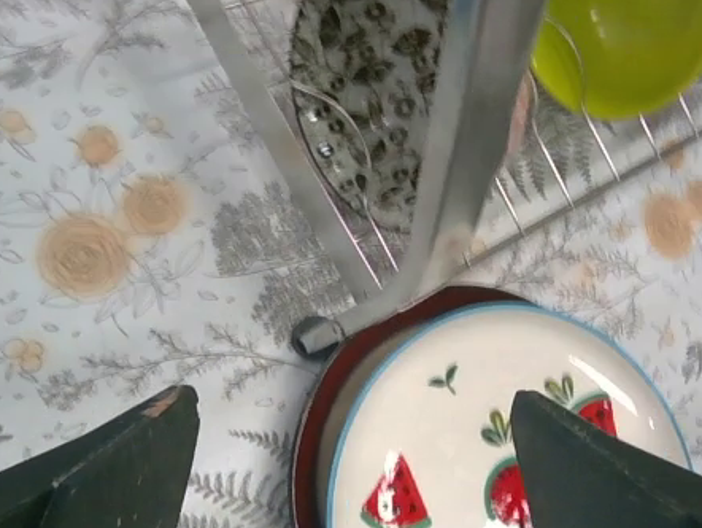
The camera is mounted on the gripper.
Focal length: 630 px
Question: Which of the image's two halves, left or right, should you print if you want the part of the lime bowl seen at x=642, y=10 in the print?
(a) left (b) right
Answer: (b) right

Question: If the frame stays fixed, which way must the picture move to put the lime bowl seen at x=642, y=10 in the centre, left or right?
(a) right (b) left
Answer: (b) left

